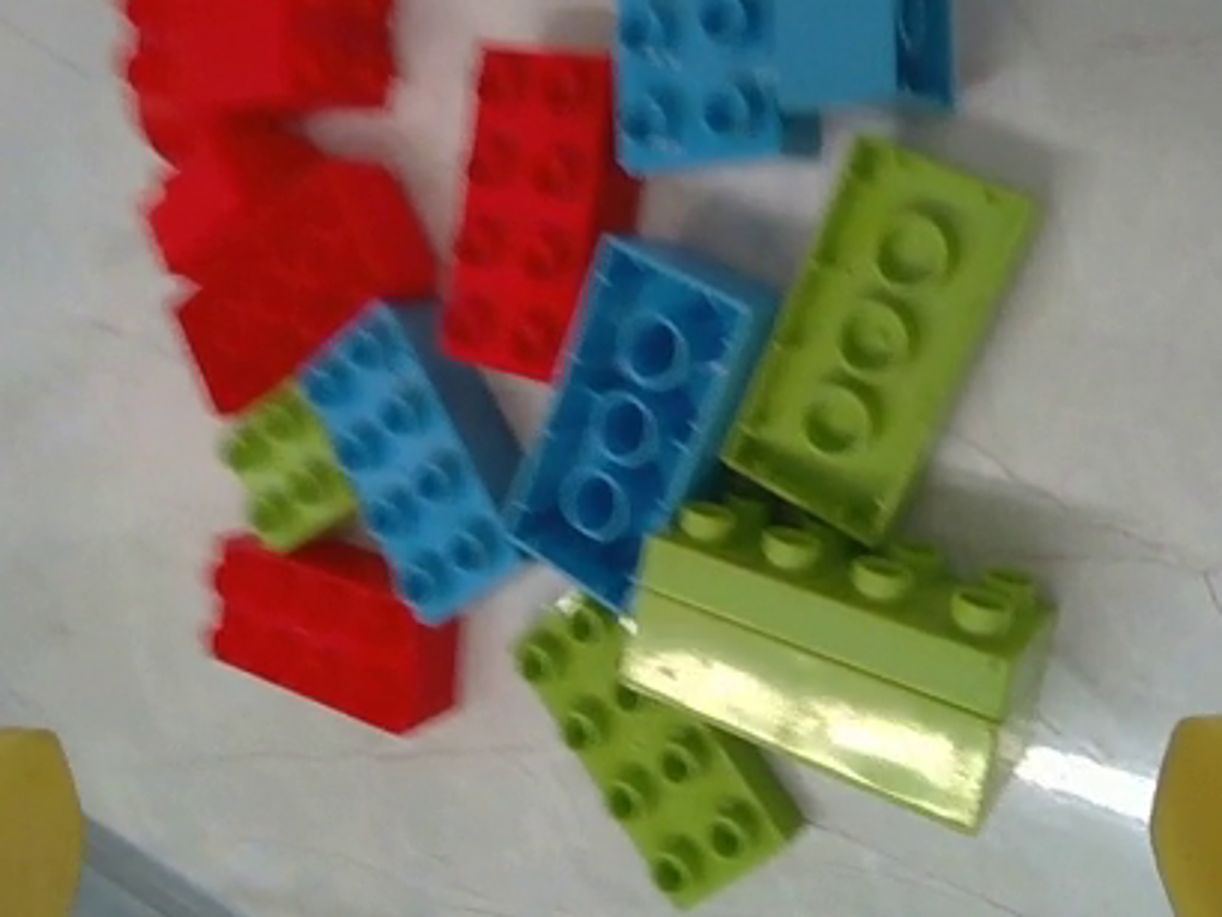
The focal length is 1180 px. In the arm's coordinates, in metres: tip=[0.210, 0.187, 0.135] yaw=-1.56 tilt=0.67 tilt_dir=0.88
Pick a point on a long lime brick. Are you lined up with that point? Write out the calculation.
Long lime brick: pixel (847, 640)
Going straight down, the gripper lands at: (994, 513)
Offset right in the image ≈ -0.016 m
Offset up in the image ≈ -0.017 m
Image right, in the arm's axes = (cos(yaw), sin(yaw)) = (cos(-1.56), sin(-1.56)) = (0.011, -1.000)
Image up, in the arm's axes = (-sin(yaw), cos(yaw)) = (1.000, 0.011)
Move = offset right × image right + offset up × image up = -0.016 × (0.011, -1.000) + (-0.017) × (1.000, 0.011) = (-0.017, 0.016) m
New position = tip + move = (0.210, 0.187) + (-0.017, 0.016) = (0.193, 0.203) m
Distance to move = √((-0.017)² + 0.016²) = 0.023 m
Lined up (within 0.02 m)? 0.023 ≥ 0.02, so no
